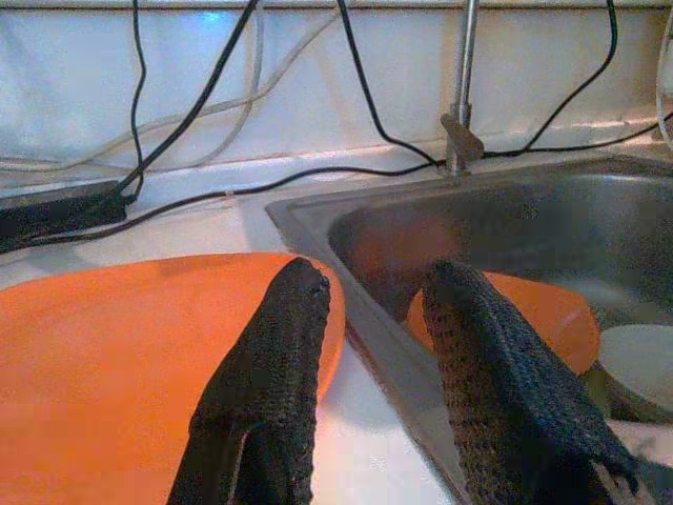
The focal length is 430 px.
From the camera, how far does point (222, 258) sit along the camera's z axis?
0.304m

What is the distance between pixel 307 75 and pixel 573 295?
1.297 ft

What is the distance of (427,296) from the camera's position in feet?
0.332

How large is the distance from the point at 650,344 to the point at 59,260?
1.878ft

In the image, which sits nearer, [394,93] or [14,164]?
[14,164]

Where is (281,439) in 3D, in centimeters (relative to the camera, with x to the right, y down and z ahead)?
(-0.8, 2.6, 6.0)

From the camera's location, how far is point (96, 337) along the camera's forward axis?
249 millimetres

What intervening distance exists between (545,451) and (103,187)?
472 mm

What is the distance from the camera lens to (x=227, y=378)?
0.067m

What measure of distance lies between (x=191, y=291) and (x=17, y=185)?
283 millimetres

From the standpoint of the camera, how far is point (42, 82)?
41.2 cm

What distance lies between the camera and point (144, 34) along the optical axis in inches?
16.59

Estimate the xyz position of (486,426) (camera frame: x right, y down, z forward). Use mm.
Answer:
(23, 27, 67)

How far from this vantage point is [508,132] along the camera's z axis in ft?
2.074

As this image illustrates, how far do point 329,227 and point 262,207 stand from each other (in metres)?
0.089

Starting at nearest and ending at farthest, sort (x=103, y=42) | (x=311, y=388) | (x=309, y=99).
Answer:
1. (x=311, y=388)
2. (x=103, y=42)
3. (x=309, y=99)

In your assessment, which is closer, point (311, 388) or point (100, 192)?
point (311, 388)

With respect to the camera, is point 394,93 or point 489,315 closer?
point 489,315

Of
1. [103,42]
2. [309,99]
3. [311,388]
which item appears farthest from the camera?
[309,99]

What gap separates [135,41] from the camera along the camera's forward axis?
1.380 ft

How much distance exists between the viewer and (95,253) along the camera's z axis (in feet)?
1.225

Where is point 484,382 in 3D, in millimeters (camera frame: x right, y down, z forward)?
(23, 21, 68)

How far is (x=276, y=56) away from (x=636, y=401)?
49.4 cm
